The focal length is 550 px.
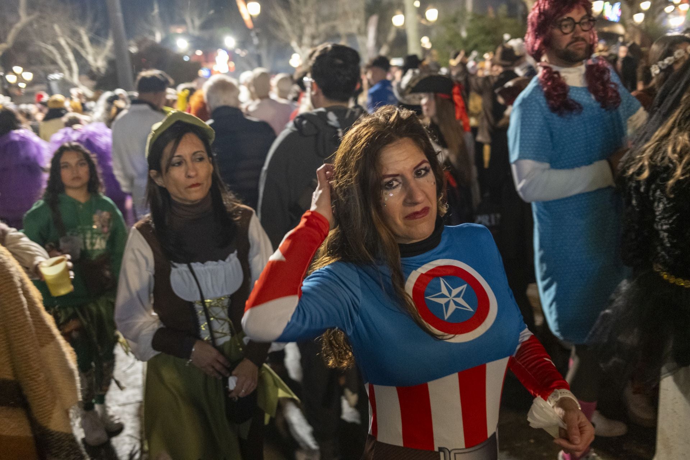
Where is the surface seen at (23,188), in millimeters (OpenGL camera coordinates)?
(-2820, 364, -4820)

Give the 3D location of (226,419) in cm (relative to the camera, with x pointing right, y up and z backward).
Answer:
(-54, -87, -252)

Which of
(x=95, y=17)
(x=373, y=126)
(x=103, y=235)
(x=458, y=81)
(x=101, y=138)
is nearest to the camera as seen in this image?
(x=373, y=126)

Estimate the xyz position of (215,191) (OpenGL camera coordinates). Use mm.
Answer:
(-634, 190, -2684)

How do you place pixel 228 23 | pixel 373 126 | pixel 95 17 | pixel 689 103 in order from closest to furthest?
1. pixel 373 126
2. pixel 689 103
3. pixel 95 17
4. pixel 228 23

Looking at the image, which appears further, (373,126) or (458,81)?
(458,81)

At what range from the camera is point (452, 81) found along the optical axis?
4820 millimetres

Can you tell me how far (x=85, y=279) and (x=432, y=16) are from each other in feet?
65.2

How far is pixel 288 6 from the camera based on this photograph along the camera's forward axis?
40.8 meters

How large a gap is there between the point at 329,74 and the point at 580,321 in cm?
205

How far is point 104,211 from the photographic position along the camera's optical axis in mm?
3822

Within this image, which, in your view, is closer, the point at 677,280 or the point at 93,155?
the point at 677,280

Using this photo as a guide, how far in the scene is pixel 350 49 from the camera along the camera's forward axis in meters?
3.60

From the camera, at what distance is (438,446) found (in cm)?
169

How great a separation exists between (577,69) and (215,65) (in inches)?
908

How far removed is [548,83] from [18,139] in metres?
4.56

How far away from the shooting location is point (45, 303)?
3588mm

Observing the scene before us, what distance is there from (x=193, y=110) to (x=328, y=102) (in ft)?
12.3

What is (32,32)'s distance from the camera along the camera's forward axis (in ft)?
24.3

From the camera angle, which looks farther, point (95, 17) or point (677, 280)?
point (95, 17)

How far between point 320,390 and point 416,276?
1914 mm

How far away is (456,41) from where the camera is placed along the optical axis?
1044 inches

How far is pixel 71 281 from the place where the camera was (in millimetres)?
3578
